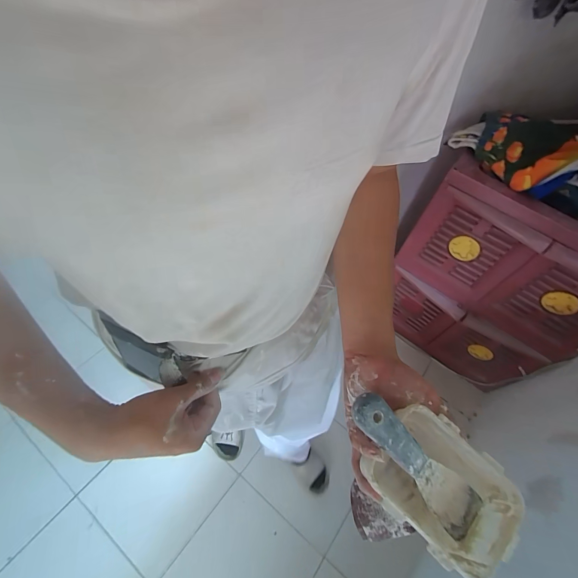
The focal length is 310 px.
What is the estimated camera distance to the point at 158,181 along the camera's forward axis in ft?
0.518

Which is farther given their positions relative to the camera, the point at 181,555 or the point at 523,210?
the point at 181,555

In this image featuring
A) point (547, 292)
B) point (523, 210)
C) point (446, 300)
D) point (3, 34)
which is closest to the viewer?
point (3, 34)

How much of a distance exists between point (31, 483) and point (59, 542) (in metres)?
0.226

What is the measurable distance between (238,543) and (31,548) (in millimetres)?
666

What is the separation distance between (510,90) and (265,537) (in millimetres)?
1685

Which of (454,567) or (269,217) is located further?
(454,567)

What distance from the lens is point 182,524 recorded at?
3.467ft

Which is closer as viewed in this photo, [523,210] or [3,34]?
[3,34]

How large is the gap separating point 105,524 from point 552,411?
1.600m

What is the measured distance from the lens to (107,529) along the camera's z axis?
3.352 ft

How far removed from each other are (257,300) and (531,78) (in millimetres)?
1269

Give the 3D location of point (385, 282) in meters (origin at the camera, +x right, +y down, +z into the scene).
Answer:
(0.113, -0.007, 0.362)

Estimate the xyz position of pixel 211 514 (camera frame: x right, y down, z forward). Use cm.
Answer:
(-27.5, 79.5, 106.7)

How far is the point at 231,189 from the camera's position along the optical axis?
0.592 ft

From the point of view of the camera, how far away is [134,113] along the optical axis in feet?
0.447

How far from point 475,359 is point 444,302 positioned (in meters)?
0.346

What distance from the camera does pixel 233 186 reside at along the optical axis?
0.589 feet

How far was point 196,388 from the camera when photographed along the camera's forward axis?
34.1 centimetres

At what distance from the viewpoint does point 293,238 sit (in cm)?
23.9

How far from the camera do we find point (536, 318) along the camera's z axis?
1035mm

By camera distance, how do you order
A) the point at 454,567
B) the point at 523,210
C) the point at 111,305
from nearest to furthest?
the point at 111,305 < the point at 454,567 < the point at 523,210

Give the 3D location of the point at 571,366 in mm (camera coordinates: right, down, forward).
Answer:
(954, 263, 1037)
